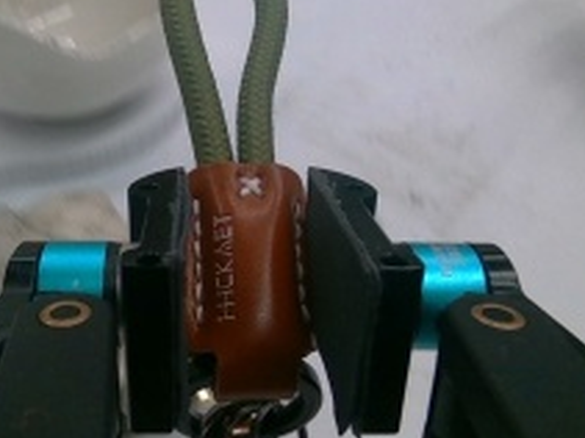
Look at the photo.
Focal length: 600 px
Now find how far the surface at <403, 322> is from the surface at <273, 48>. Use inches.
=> 2.8 inches
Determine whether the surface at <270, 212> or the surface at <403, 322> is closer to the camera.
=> The surface at <403, 322>
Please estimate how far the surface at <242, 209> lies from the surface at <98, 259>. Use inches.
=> 1.1 inches
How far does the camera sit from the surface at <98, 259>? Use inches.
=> 3.4 inches
